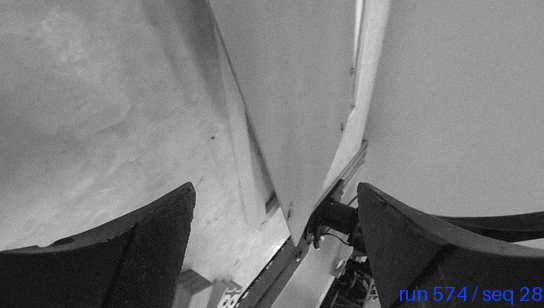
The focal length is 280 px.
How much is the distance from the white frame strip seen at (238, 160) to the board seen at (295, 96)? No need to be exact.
84 mm.

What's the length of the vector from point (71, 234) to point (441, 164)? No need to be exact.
836 mm.

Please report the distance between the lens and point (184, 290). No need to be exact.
241 mm.

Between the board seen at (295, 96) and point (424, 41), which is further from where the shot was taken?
Point (424, 41).

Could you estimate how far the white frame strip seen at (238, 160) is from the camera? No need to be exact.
269 mm.

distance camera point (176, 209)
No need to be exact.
117 mm.

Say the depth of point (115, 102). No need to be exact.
159 mm.

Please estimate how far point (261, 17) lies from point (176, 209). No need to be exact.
147 mm.

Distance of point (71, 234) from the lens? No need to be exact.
160 mm.

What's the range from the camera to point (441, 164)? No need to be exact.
764 mm.

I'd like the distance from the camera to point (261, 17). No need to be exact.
195 mm.

